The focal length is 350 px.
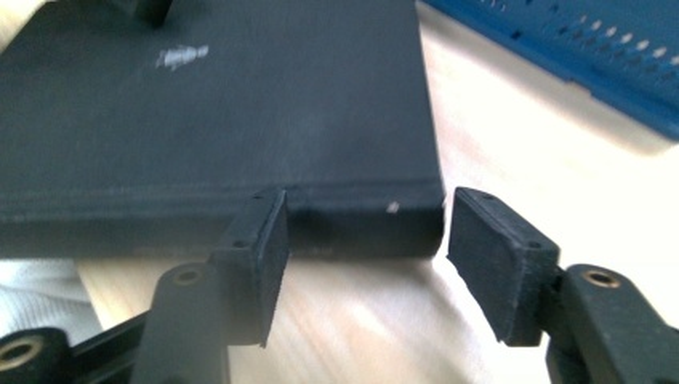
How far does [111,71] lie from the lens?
0.15 metres

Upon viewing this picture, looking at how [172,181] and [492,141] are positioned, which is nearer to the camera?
[172,181]

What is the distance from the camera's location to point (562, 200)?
0.14 metres

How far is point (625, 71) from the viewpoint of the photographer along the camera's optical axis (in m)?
0.15

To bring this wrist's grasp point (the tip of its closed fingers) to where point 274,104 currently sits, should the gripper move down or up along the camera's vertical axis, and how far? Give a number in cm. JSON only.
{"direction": "up", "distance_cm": 3.7}

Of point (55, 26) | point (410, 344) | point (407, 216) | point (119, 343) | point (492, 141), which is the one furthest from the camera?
point (55, 26)

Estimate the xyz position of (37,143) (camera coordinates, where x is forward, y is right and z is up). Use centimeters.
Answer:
(12.4, -10.8, 1.7)

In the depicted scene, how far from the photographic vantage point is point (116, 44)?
166mm

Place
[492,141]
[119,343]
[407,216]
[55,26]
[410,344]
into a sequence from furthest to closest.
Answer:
[55,26] → [492,141] → [410,344] → [407,216] → [119,343]

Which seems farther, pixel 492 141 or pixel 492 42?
pixel 492 42

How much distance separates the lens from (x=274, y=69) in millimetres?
139

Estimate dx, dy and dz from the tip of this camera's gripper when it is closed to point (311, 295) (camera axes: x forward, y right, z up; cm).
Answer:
(1.8, -1.9, -3.2)

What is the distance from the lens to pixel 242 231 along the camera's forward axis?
74 mm

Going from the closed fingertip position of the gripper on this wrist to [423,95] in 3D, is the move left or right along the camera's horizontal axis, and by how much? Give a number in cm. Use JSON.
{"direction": "right", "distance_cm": 2.0}

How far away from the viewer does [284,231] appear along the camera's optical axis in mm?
91

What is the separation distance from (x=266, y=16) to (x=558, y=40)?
0.454ft

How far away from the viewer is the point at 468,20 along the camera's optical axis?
0.19 meters

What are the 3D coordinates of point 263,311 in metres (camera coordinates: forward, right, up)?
(0.072, -0.016, -0.025)

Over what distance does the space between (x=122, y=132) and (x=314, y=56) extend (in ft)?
0.26

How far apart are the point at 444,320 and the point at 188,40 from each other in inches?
6.42

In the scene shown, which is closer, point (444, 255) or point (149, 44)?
point (444, 255)

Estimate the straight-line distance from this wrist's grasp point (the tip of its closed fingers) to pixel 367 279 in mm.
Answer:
32

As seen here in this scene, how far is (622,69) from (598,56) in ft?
0.04

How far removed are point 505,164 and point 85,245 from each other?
15.9 cm

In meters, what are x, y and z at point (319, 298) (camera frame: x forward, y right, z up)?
(0.130, -0.007, -0.040)

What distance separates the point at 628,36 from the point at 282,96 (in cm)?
14.0

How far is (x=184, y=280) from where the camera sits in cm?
6.6
